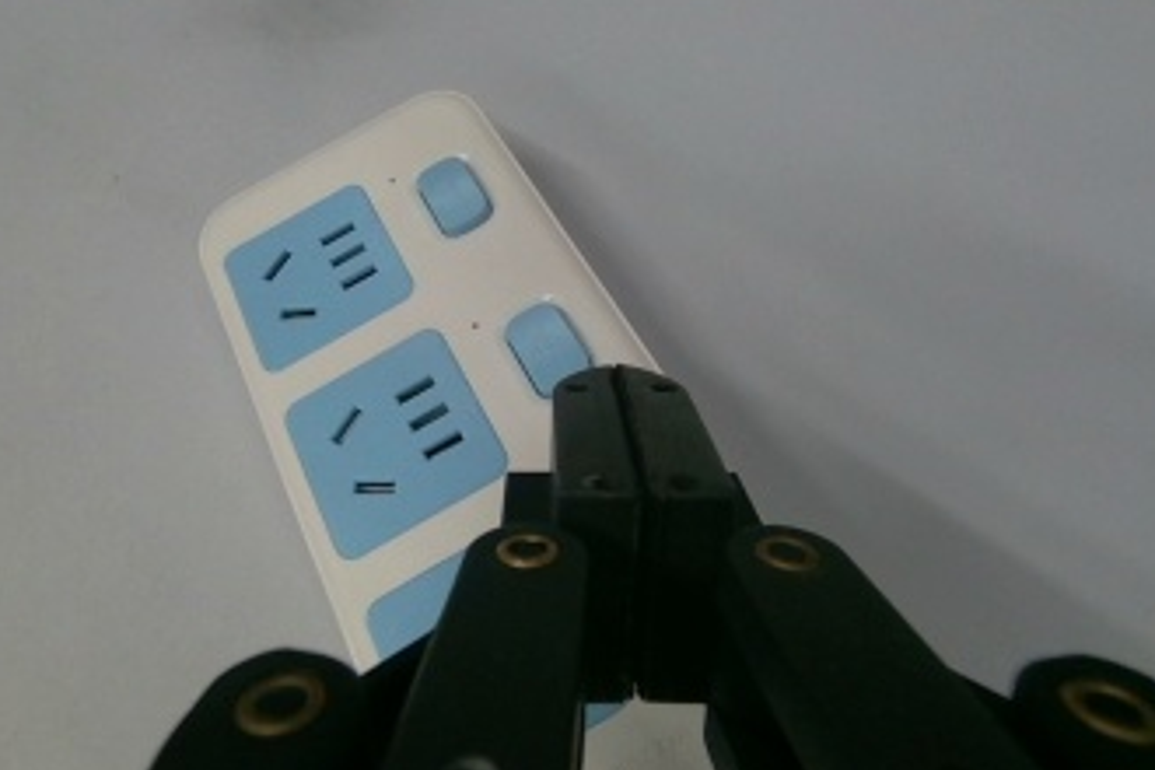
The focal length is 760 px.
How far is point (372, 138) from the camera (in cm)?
17.0
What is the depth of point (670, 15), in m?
0.203
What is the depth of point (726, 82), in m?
0.191
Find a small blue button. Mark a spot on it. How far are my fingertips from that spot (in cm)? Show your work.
Where the fingertips would meet: at (594, 415), depth ≈ 11.2 cm
Small blue button: at (547, 348), depth ≈ 13.9 cm
Ahead = object depth - fingertip depth = 13.9 - 11.2 = 2.7 cm
Right of the fingertips ≈ -0.6 cm
Down from the fingertips ≈ -1.1 cm
Straight-line distance = sqrt(ahead^2 + right^2 + down^2) = sqrt(2.7^2 + (-0.6)^2 + (-1.1)^2) = 3.0 cm
